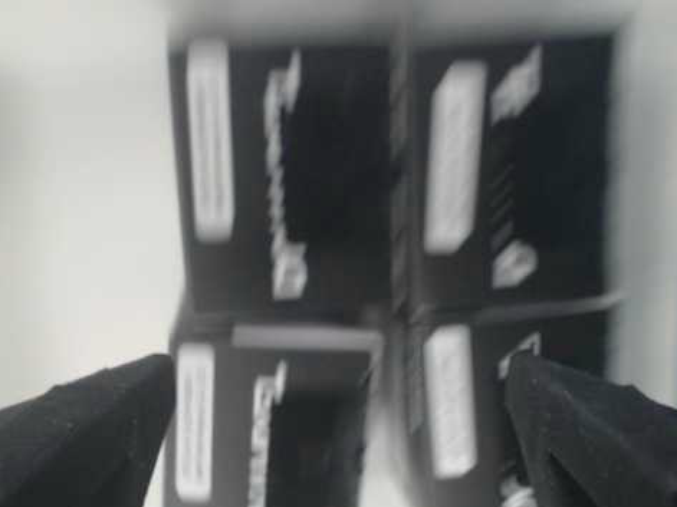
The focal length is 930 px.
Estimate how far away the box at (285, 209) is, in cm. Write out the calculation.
Actual span ≈ 6.0 cm
Edge pixels: (277, 39), (291, 316)
Span in the image = √((291 − 277)² + (316 − 39)²) = 277 px
Depth = focal length × actual span / span in the image = 930 × 6.0 / 277 = 20.1 cm
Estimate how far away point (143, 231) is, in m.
0.260
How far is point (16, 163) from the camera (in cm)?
25.2
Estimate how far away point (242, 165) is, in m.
0.205
